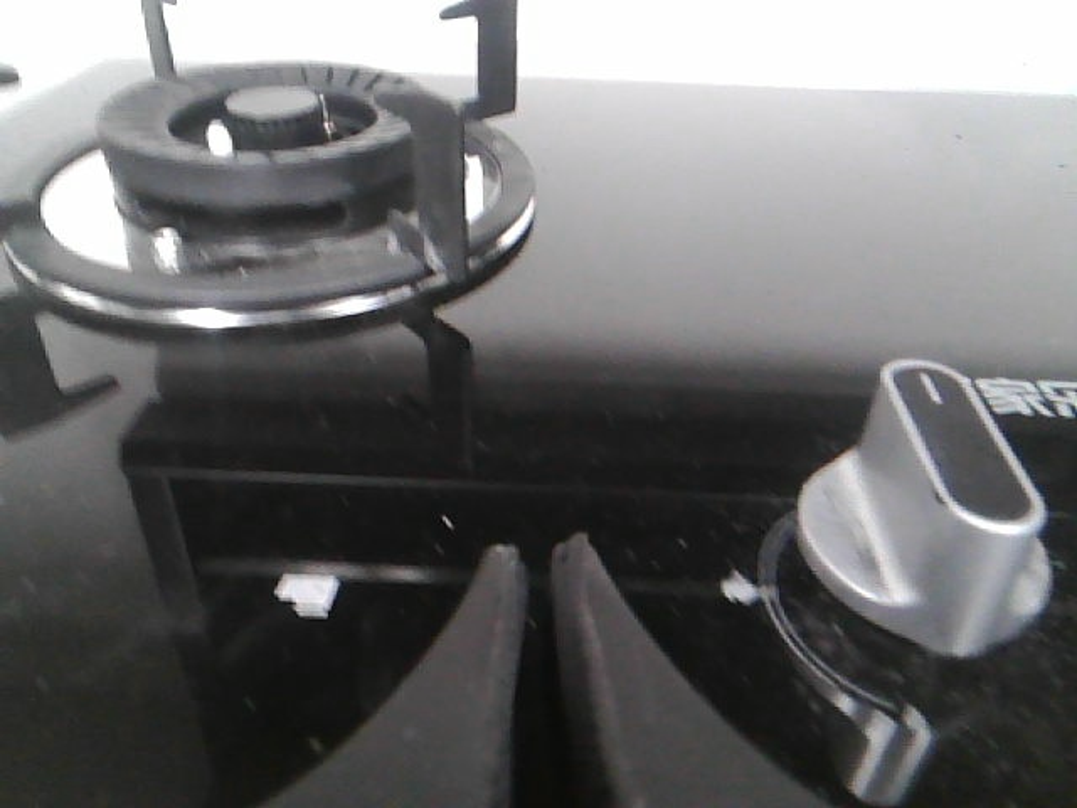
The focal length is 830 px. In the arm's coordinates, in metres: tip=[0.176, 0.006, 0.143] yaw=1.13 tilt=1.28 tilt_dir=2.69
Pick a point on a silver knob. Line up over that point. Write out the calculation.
Silver knob: pixel (921, 522)
Going straight down, the gripper lands at: (524, 747)
Gap right in the picture ≈ 0.063 m
Gap up in the picture ≈ 0.022 m
Picture right, in the arm's axes = (cos(yaw), sin(yaw)) = (cos(1.13), sin(1.13)) = (0.427, 0.904)
Picture up, in the arm's axes = (-sin(yaw), cos(yaw)) = (-0.904, 0.427)
Move = gap right × picture right + gap up × picture up = 0.063 × (0.427, 0.904) + 0.022 × (-0.904, 0.427) = (0.007, 0.066) m
Goal = tip + move = (0.176, 0.006) + (0.007, 0.066) = (0.183, 0.072) m
Length of the move = √(0.007² + 0.066²) = 0.066 m
Lined up before the move (within 0.02 m)? 0.066 ≥ 0.02, so no
